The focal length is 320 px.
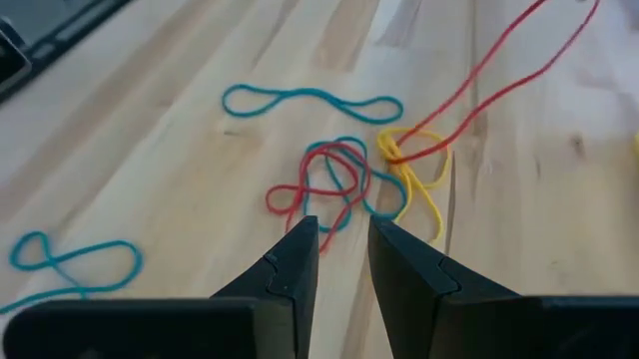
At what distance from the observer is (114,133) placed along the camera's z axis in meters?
0.249

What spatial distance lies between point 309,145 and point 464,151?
0.362 ft

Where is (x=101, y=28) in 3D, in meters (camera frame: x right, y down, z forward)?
(-0.226, -0.157, 0.337)

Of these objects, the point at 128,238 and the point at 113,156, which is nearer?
the point at 128,238

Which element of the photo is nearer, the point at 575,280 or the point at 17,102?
the point at 575,280

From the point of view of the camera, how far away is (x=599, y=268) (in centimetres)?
17.8

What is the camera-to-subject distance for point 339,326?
16.5cm

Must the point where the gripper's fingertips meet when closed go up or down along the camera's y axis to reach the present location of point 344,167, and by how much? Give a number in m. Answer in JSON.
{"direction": "up", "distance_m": 0.026}

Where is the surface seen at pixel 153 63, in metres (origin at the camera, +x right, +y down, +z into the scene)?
(-0.152, -0.106, 0.299)

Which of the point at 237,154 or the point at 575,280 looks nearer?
the point at 575,280

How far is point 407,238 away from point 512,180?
164 mm

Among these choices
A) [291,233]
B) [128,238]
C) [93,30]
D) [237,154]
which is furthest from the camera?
[93,30]

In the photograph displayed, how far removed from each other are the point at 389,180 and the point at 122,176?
0.603ft

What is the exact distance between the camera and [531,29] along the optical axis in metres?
0.314

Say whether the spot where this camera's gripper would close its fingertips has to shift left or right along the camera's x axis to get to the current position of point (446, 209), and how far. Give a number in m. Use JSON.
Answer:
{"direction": "right", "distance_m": 0.070}

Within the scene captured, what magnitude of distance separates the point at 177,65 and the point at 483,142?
0.267m

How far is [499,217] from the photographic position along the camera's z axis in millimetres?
198

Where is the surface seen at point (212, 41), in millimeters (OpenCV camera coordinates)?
(-103, -134, 317)

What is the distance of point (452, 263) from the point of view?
0.237ft

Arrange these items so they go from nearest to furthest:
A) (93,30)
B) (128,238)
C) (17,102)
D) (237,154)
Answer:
1. (128,238)
2. (237,154)
3. (17,102)
4. (93,30)

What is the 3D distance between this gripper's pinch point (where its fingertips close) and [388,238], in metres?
0.024

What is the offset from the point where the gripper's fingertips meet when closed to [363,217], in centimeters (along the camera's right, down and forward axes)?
(1.8, 0.6, 9.2)

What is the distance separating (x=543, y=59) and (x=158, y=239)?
1.123 ft

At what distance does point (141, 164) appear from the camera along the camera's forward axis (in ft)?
0.757

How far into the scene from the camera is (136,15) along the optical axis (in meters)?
0.351

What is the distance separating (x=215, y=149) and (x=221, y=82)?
0.076 metres

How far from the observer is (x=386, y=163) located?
0.734 ft
